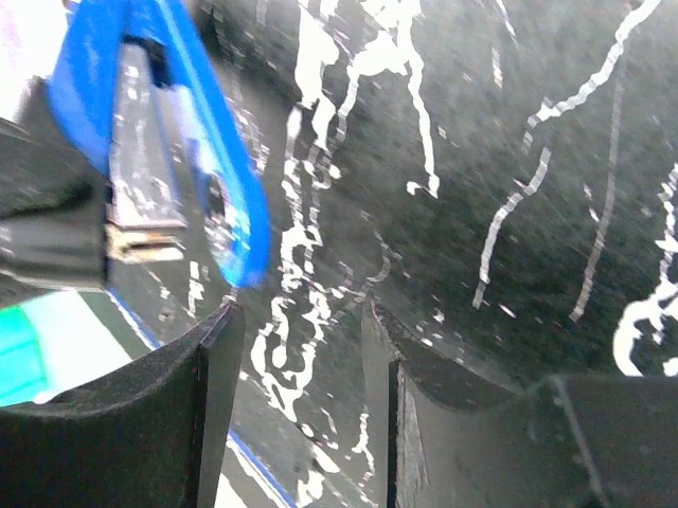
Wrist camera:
Input: What's the distance from my viewpoint to the surface at 636,116?
Output: Approximately 10.8cm.
Input: how far between the surface at 663,151 and the surface at 515,125
Output: Approximately 3.5cm.
Input: In terms of distance to the camera, which is greater: the surface at 515,125 or the surface at 236,483?
Output: The surface at 236,483.
Input: Say whether the surface at 663,151 sits closer to the lens than the surface at 501,360 does. Yes or no?
Output: Yes.
Input: From where the camera is, is the surface at 74,222 the more distant one compared to the surface at 92,474? Yes or no?
Output: Yes.
Input: How far off is the surface at 636,116 from the surface at 74,222?
Output: Approximately 13.4cm.
